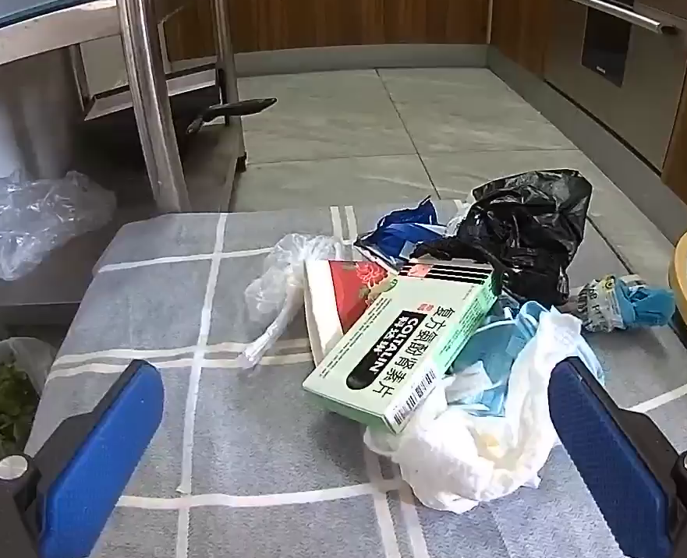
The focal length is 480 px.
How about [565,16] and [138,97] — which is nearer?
[138,97]

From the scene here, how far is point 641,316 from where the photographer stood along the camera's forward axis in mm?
319

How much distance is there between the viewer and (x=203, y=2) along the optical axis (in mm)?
1444

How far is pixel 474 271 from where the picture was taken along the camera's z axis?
30.0cm

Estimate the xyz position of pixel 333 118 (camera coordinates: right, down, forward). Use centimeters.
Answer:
(-3.0, -44.7, 128.5)

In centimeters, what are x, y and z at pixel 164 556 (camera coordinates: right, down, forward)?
(-10.0, 15.7, 22.4)

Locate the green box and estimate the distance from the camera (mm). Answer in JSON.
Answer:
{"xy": [401, 345], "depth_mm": 274}

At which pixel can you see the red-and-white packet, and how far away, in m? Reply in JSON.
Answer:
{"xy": [343, 291], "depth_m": 0.333}

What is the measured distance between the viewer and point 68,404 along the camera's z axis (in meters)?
0.302

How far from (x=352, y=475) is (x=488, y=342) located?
11.5 centimetres

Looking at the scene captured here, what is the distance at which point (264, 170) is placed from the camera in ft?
3.472

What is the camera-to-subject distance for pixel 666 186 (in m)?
0.778

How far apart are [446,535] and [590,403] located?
7.29 inches

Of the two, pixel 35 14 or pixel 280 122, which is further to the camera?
pixel 280 122

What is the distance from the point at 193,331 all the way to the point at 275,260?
0.284 ft

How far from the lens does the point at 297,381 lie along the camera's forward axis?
33.0cm

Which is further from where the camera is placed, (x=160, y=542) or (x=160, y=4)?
(x=160, y=4)

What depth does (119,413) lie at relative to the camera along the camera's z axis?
9.3 centimetres

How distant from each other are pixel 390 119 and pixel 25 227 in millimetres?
982
